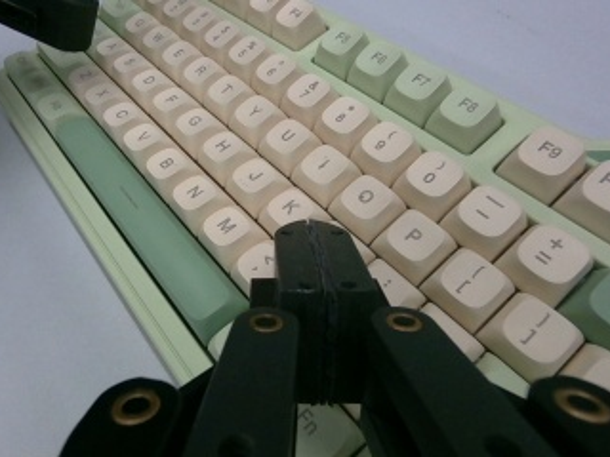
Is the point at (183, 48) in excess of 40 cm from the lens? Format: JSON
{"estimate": false}
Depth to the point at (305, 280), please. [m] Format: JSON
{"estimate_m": 0.078}
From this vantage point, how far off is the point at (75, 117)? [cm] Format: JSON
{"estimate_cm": 16.8}
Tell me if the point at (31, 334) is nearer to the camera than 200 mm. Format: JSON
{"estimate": true}
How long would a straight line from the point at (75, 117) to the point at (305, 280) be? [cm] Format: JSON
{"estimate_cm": 14.5}
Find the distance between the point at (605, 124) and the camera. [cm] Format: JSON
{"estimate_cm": 17.8}
